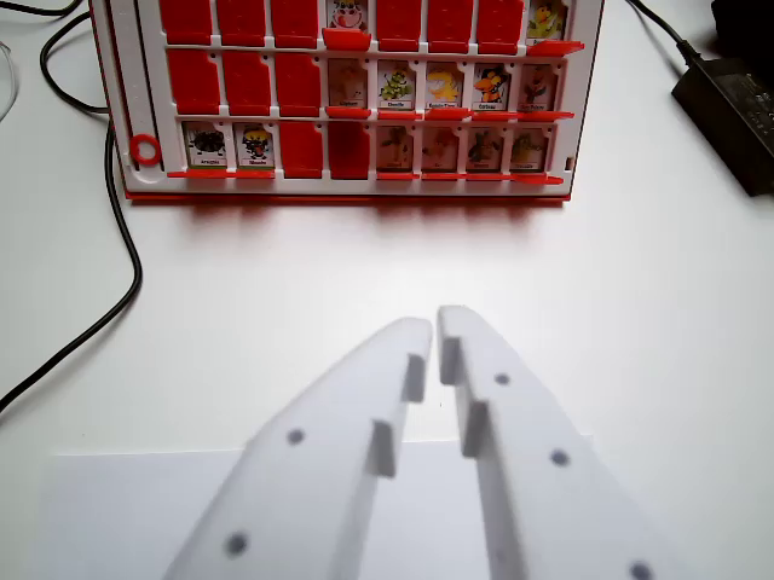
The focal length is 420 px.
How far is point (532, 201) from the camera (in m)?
0.312
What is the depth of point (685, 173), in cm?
33.4
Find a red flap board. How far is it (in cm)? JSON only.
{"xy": [246, 75], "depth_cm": 26.1}
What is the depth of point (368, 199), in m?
0.303
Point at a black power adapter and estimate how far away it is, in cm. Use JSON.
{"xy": [721, 93], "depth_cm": 33.6}
